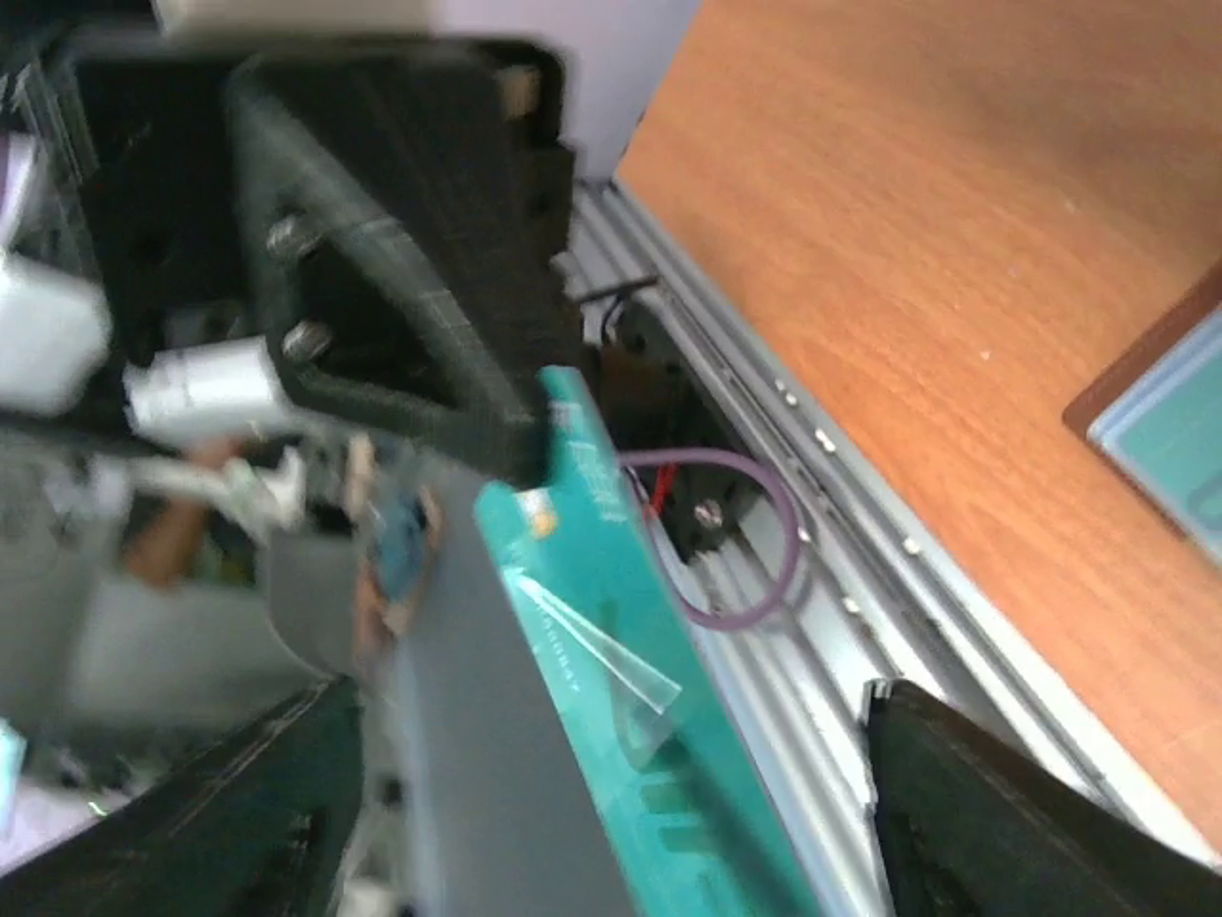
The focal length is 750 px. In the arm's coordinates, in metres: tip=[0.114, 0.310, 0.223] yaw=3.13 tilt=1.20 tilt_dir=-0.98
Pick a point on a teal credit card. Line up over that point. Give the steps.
Teal credit card: pixel (680, 801)
Where the gripper would land: (673, 722)
Offset right in the image ≈ -0.003 m
Offset up in the image ≈ -0.010 m
Image right, in the arm's axes = (cos(yaw), sin(yaw)) = (cos(3.13), sin(3.13)) = (-1.000, 0.012)
Image up, in the arm's axes = (-sin(yaw), cos(yaw)) = (-0.012, -1.000)
Move = offset right × image right + offset up × image up = -0.003 × (-1.000, 0.012) + (-0.010) × (-0.012, -1.000) = (0.003, 0.010) m
New position = tip + move = (0.114, 0.310) + (0.003, 0.010) = (0.117, 0.320) m
Length of the move = √(0.003² + 0.010²) = 0.010 m
Lined up to begin with (within 0.02 m)? 0.010 < 0.02, so yes
